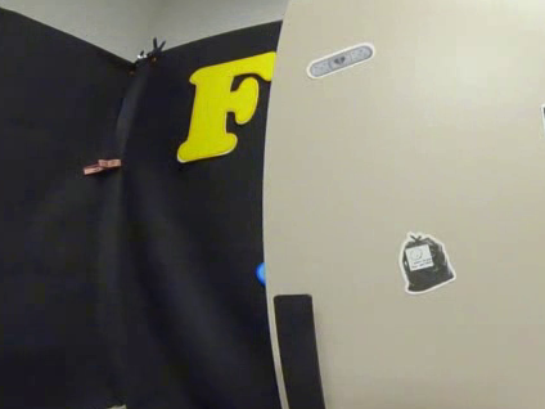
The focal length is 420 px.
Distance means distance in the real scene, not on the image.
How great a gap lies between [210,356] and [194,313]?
0.11m

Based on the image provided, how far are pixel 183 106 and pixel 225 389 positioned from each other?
78.0 cm

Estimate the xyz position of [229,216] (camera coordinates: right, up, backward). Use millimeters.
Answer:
(-97, -27, -943)

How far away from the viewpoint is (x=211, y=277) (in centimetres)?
92.4

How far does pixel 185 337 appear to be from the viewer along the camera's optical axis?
88.6cm

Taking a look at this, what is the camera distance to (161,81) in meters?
1.15

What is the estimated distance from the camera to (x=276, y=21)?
105.3 cm

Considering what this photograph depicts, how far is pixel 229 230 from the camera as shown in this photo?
3.065ft

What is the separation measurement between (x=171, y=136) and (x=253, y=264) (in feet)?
1.49

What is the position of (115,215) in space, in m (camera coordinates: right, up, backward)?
(-0.410, -0.008, -1.026)

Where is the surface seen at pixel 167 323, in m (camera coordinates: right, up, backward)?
(-0.254, -0.280, -0.911)

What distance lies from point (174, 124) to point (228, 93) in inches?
6.50

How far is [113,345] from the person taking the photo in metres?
0.92

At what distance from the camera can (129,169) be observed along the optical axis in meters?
1.07

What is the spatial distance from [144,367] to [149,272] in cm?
24.3

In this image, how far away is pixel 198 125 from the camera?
1049mm

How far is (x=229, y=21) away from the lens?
45.58 inches

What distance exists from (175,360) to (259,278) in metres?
0.29
